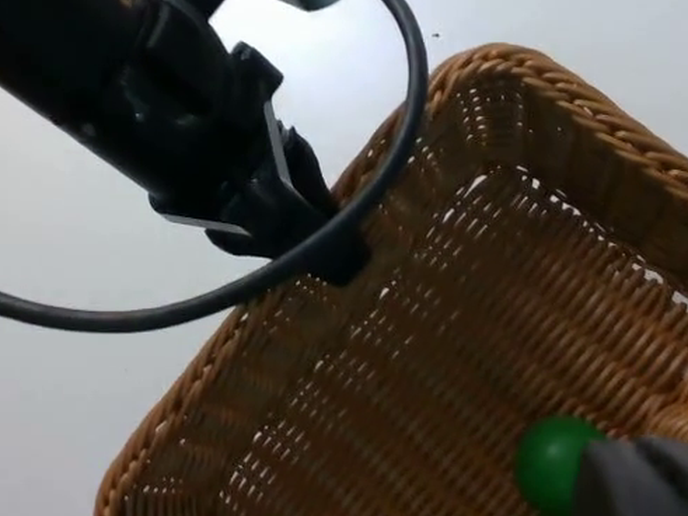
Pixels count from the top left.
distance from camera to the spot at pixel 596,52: 48.4 centimetres
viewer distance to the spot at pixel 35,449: 49.8 centimetres
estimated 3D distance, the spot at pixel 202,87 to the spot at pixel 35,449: 29.6 centimetres
